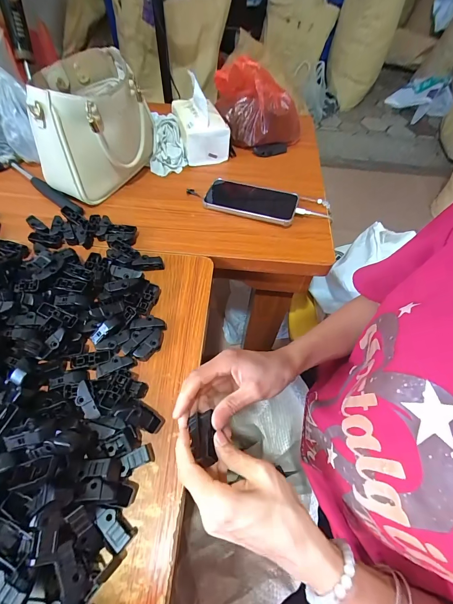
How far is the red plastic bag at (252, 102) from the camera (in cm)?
62.6
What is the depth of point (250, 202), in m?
0.55
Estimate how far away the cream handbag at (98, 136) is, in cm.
52.9
